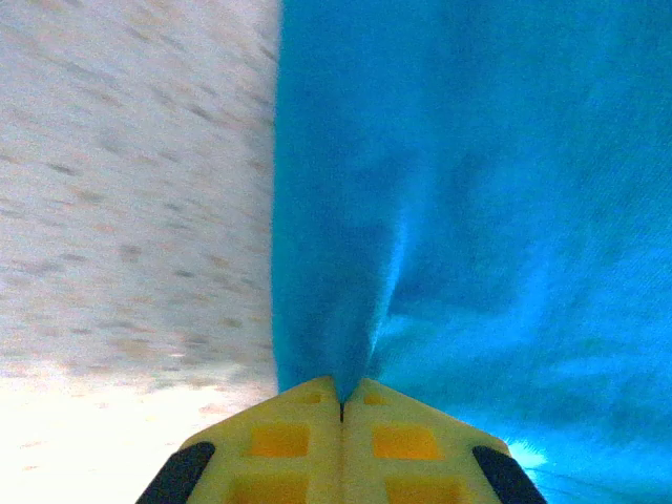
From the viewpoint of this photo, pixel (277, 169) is 9.1 centimeters away.
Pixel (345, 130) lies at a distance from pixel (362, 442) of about 6.3 centimeters.
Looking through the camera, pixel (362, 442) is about 6.4 centimeters away.
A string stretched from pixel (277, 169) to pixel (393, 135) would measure 2.7 centimeters.
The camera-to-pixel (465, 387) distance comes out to 11.4 centimeters.
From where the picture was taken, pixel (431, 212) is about 10.0 centimeters away.
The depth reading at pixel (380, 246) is 9.8 centimeters.
